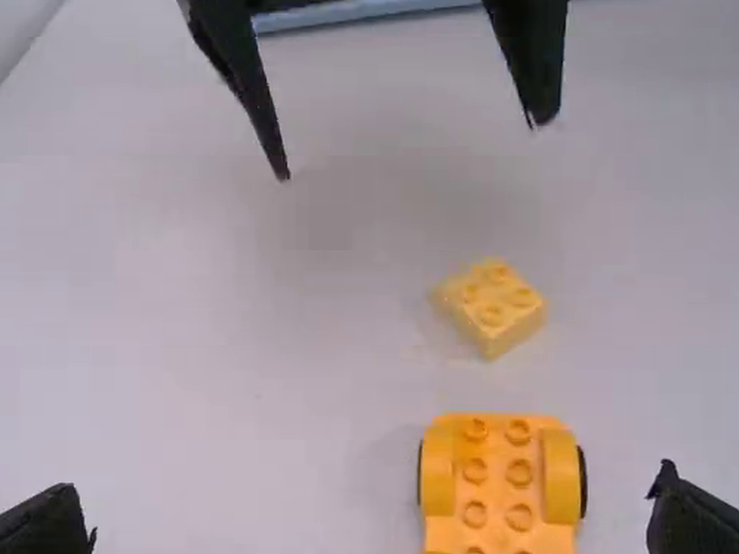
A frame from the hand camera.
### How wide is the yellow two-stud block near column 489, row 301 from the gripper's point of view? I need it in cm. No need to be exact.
roughly 4 centimeters

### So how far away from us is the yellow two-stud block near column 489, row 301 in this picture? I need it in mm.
roughly 264 millimeters

